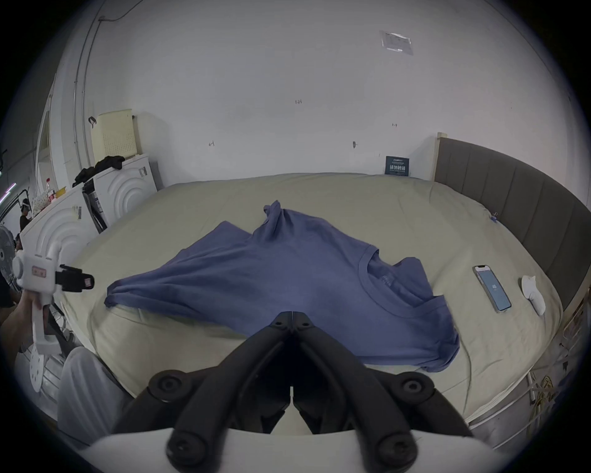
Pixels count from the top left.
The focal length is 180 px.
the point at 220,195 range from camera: 78.4cm
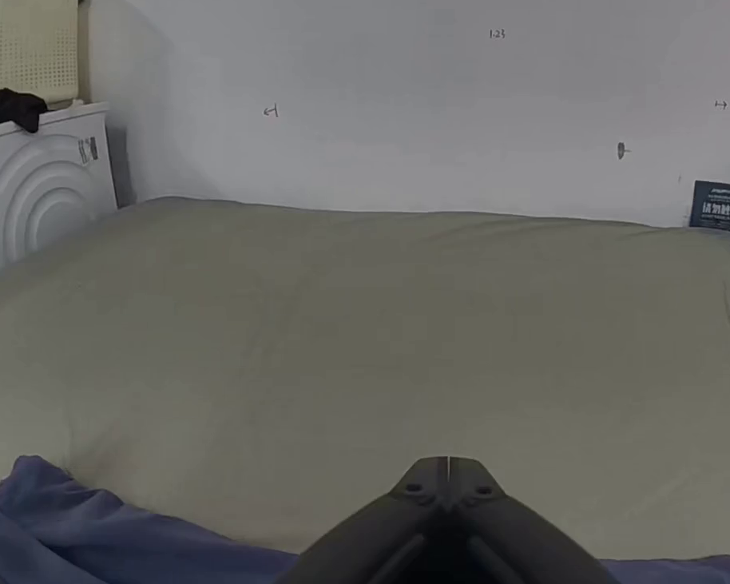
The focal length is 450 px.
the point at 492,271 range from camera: 74.8cm
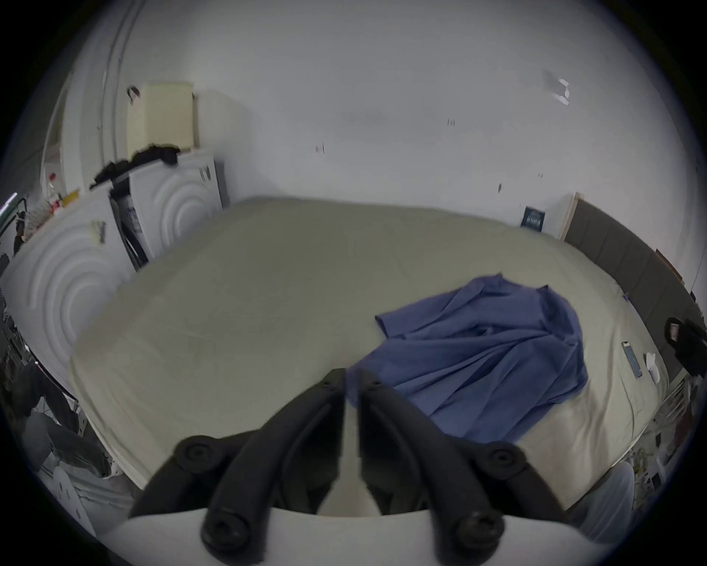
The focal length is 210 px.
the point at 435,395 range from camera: 23.6cm
